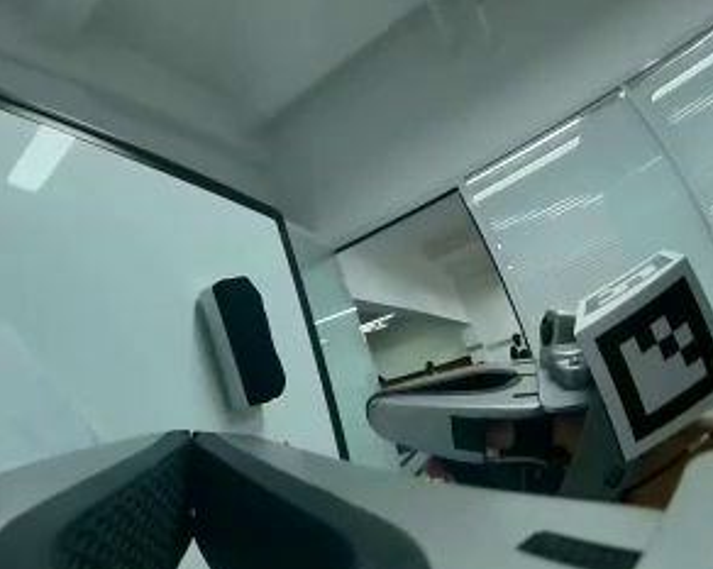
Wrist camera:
How far away does the spot at 426,221 sit from the point where this was shot?
A) 1.4m
B) 2.6m
C) 0.4m
D) 0.7m
B) 2.6m
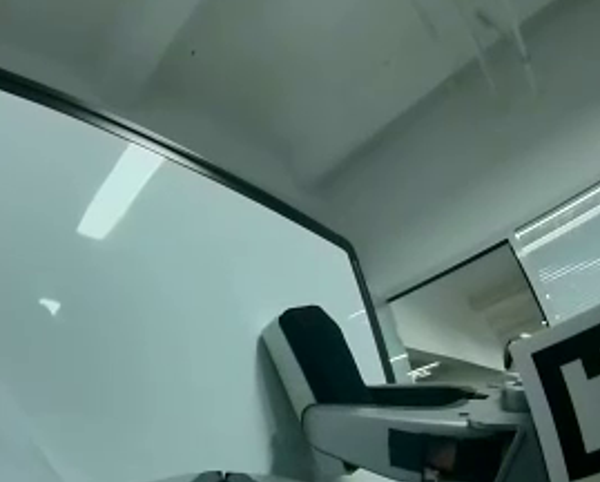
How far away does the spot at 467,170 sit from the point where this was shot?
A) 2.4m
B) 5.6m
C) 8.5m
D) 3.6m
A) 2.4m
